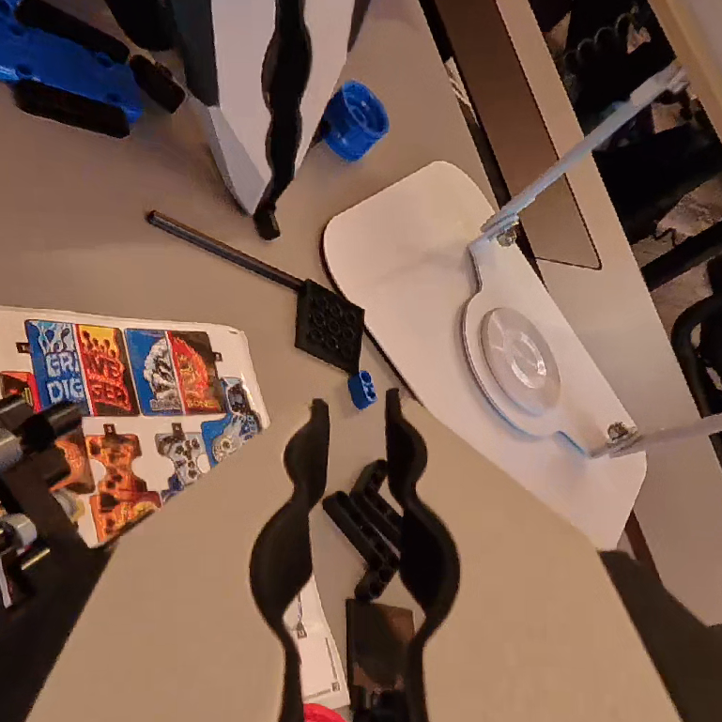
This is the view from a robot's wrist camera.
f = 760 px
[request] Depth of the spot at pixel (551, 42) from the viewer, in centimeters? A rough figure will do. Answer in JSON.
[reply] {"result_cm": 263}
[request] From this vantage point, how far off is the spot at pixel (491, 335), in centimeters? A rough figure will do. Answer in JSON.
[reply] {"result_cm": 40}
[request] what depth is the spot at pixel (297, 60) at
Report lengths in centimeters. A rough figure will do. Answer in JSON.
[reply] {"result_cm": 29}
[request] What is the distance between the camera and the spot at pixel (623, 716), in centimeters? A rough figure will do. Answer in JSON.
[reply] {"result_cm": 7}
